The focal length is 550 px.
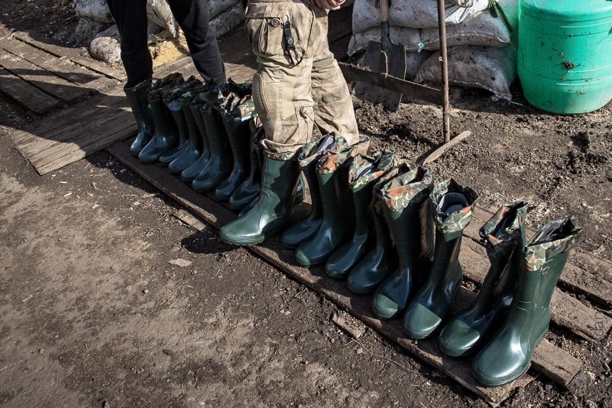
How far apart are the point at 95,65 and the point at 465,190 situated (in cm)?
455

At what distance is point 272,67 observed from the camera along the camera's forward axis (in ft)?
8.34

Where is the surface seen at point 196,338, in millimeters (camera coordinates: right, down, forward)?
(-490, 604, 2484)

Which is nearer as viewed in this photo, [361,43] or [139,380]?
[139,380]

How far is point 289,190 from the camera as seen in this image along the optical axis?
2.79m

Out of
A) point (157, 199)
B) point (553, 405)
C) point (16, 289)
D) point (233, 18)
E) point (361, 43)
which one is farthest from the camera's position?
point (233, 18)

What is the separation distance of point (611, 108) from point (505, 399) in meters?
2.53

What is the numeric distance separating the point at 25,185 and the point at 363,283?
8.76 ft

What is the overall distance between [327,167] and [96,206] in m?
1.79

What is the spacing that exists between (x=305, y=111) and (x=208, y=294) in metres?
1.01

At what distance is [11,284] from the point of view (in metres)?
2.99

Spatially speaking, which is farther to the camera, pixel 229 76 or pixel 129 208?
pixel 229 76

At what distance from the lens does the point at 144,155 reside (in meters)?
3.70

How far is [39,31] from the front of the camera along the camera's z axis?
273 inches

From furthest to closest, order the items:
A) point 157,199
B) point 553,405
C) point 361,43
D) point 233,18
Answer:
1. point 233,18
2. point 361,43
3. point 157,199
4. point 553,405

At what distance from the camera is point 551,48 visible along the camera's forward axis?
3.45 m

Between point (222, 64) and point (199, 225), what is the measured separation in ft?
4.16

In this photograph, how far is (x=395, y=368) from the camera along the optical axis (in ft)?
7.23

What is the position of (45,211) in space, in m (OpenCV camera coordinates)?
(-1.66, 0.05, 3.54)

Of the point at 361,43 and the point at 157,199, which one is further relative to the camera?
the point at 361,43

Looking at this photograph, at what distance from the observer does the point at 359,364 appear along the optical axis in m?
2.24

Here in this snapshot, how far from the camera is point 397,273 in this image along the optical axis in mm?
2352

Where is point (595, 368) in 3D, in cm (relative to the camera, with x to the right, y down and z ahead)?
(109, 62, 210)
